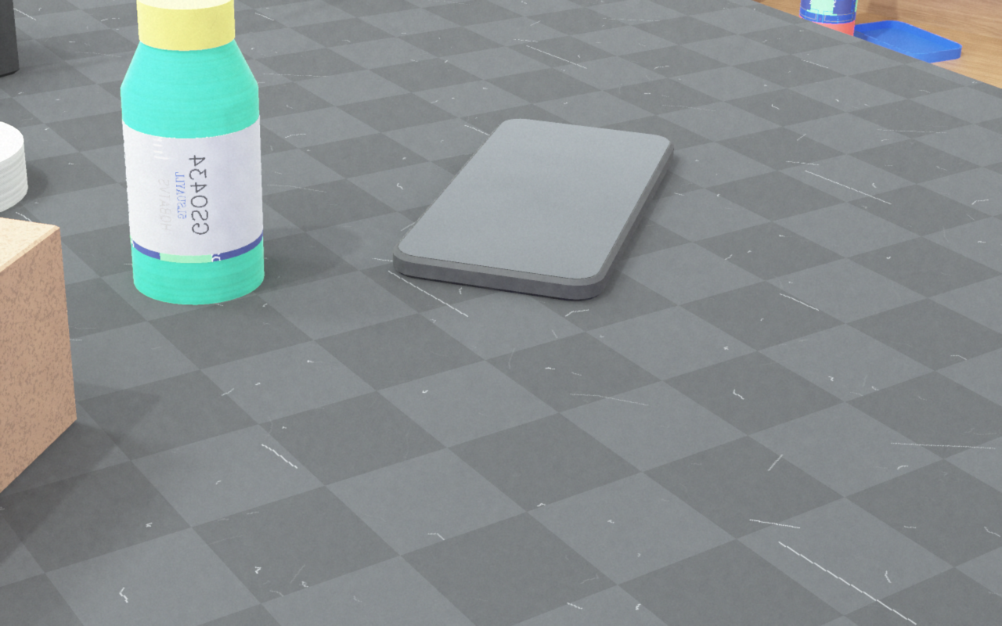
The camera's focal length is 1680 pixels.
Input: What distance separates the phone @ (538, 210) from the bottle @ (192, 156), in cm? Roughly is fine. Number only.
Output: 14
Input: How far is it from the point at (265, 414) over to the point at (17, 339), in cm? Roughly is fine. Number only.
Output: 8
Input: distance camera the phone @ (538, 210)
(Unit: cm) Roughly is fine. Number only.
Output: 61
